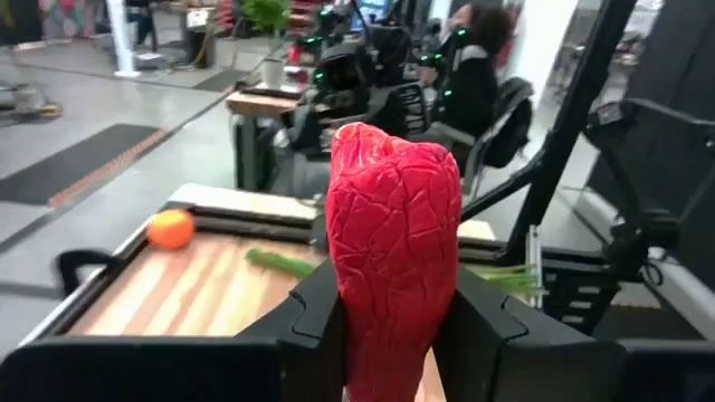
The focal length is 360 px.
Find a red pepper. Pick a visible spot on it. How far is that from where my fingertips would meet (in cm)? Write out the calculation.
Where the fingertips would meet: at (393, 267), depth ≈ 11.0 cm
Red pepper: at (393, 241), depth ≈ 7.2 cm
Forward = object depth - fingertip depth = 7.2 - 11.0 = -3.8 cm
Right of the fingertips ≈ -0.3 cm
Down from the fingertips ≈ -1.2 cm
Total distance = sqrt(forward^2 + right^2 + down^2) = sqrt((-3.8)^2 + (-0.3)^2 + (-1.2)^2) = 4.0 cm
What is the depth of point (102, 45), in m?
5.29
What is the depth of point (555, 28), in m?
4.43
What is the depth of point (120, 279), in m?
0.60
